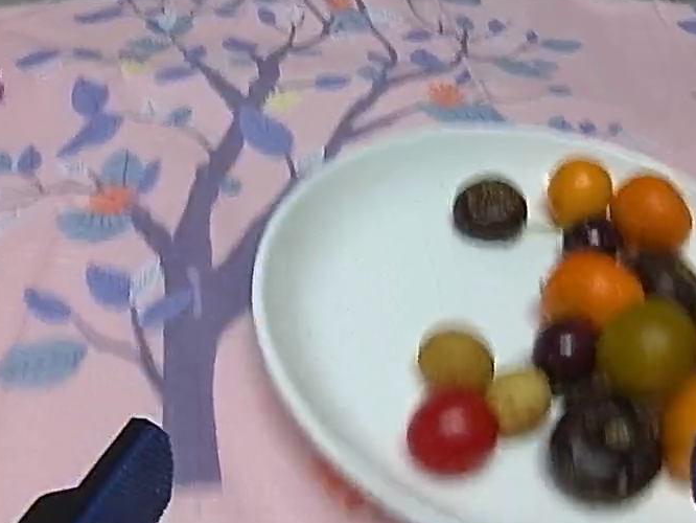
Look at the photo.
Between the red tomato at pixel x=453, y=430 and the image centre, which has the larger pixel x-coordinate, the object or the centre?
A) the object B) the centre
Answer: A
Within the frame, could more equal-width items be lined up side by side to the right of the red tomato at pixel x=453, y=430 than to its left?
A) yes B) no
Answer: B
